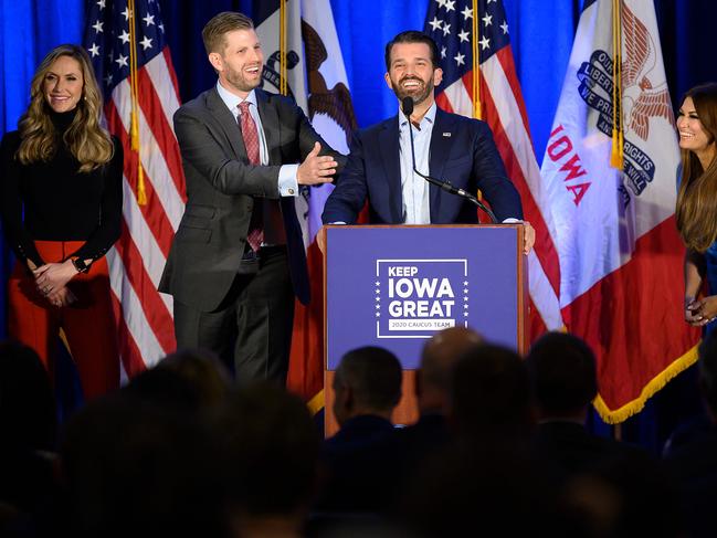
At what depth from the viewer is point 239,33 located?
9.95 m

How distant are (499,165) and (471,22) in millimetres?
3042

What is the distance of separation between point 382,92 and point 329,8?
23.9 inches

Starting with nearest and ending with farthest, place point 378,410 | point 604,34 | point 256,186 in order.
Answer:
point 378,410 → point 256,186 → point 604,34

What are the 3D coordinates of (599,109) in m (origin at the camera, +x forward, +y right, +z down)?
(12.41, 1.31, -0.86)

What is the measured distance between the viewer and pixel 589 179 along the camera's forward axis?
12461mm

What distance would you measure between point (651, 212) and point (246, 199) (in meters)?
3.28

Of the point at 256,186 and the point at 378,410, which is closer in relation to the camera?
the point at 378,410

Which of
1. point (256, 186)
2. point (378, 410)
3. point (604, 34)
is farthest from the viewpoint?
point (604, 34)

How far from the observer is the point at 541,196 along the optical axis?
1252cm

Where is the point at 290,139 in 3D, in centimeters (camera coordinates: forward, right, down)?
(1020, -31, -58)

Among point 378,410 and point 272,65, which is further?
point 272,65

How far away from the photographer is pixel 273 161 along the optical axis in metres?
10.0

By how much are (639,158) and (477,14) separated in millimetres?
1206

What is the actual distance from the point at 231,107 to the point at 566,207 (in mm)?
3069

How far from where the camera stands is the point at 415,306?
8.40m

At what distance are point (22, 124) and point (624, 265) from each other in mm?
3537

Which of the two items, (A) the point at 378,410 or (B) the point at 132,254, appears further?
(B) the point at 132,254

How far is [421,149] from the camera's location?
1012 cm

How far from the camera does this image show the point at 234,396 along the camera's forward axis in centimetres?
359

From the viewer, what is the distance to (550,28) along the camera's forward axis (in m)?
12.8

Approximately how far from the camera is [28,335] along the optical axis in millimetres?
10773

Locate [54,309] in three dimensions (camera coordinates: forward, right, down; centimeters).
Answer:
(1079, -143, 19)
